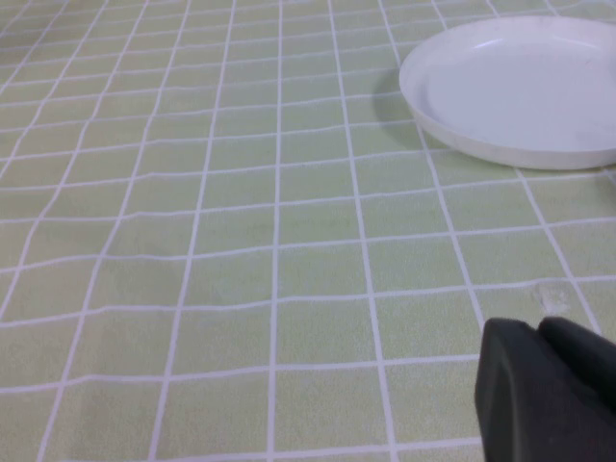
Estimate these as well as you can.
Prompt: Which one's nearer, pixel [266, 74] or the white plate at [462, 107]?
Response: The white plate at [462, 107].

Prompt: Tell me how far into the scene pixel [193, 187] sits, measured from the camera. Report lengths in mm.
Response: 375 millimetres.

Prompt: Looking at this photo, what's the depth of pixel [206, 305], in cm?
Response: 29.8 centimetres.

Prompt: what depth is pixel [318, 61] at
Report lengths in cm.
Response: 48.3 centimetres.

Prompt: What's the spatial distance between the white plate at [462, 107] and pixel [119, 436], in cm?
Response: 29.8 centimetres.

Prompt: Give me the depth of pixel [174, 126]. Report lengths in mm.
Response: 434 millimetres.

